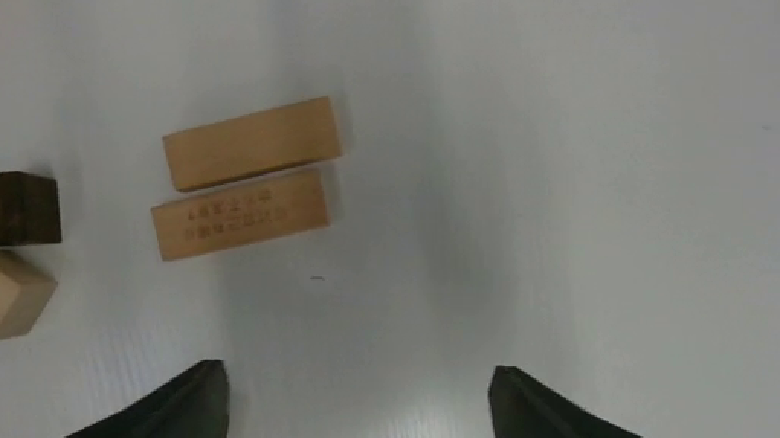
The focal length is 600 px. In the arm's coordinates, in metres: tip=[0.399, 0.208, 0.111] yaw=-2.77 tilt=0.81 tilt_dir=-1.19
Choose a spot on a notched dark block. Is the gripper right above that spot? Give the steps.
Notched dark block: pixel (11, 209)
Where the gripper would land: (359, 335)
Error right in the picture ≈ -0.144 m
Error up in the picture ≈ 0.056 m
Picture right, in the arm's axes = (cos(yaw), sin(yaw)) = (cos(-2.77), sin(-2.77)) = (-0.932, -0.363)
Picture up, in the arm's axes = (-sin(yaw), cos(yaw)) = (0.363, -0.932)
Move = error right * picture right + error up * picture up = -0.144 * (-0.932, -0.363) + 0.056 * (0.363, -0.932) = (0.155, 0.000) m
Goal = tip + move = (0.399, 0.208) + (0.155, 0.000) = (0.554, 0.208) m
Distance to move = sqrt(0.155^2 + 0.000^2) = 0.155 m
Lined up (within 0.02 m)? 0.155 >= 0.02, so no
